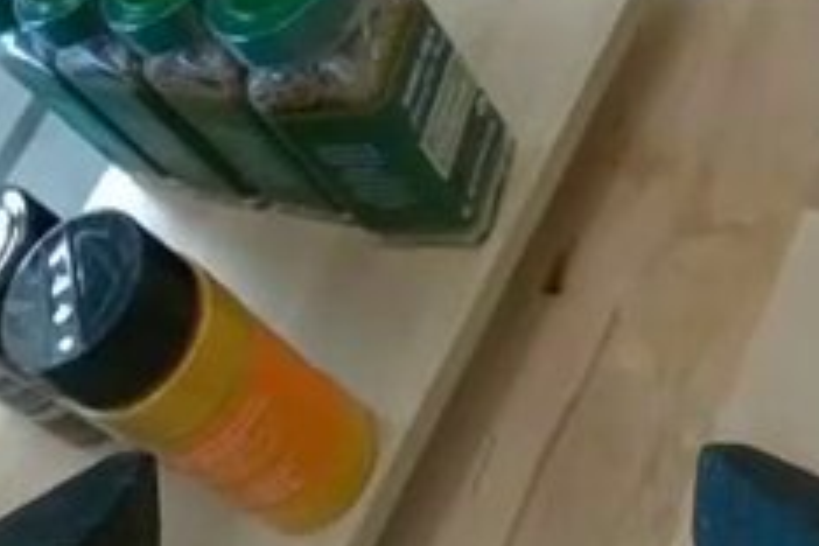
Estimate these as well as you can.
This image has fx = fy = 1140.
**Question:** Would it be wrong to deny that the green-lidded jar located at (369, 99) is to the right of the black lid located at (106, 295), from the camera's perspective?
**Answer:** Yes.

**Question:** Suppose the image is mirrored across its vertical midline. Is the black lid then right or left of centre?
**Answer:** Right.

